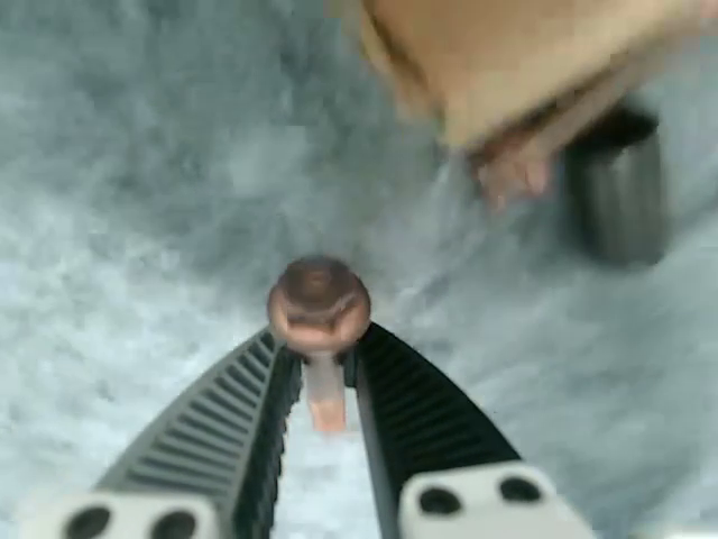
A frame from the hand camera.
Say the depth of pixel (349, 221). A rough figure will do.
The depth is 5 inches.
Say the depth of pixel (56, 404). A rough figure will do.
The depth is 6 inches.
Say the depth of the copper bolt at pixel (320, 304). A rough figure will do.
The depth is 4 inches.
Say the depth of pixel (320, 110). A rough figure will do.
The depth is 4 inches.
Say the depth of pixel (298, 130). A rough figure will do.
The depth is 4 inches.
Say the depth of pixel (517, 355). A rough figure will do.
The depth is 6 inches.
